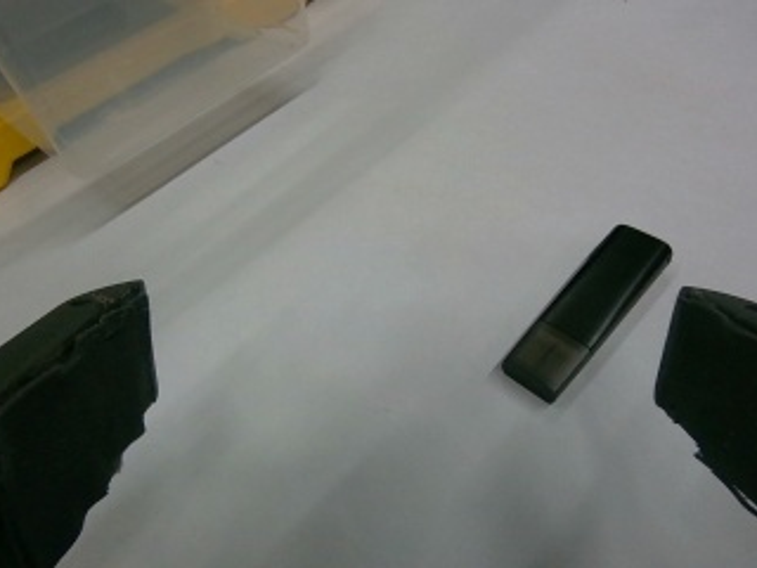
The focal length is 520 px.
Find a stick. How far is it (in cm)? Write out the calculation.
Pixel: (587, 315)
Edge pixels: (563, 289), (612, 330)
Apparent span = sqrt((612 - 563)**2 + (330 - 289)**2) = 64 px
Actual span ~ 1.7 cm
Distance from the camera = focal length * actual span / apparent span = 520 * 1.7 / 64 = 13.8 cm
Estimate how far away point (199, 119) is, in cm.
23.8
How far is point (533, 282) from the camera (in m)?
0.160
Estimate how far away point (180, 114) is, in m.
0.209
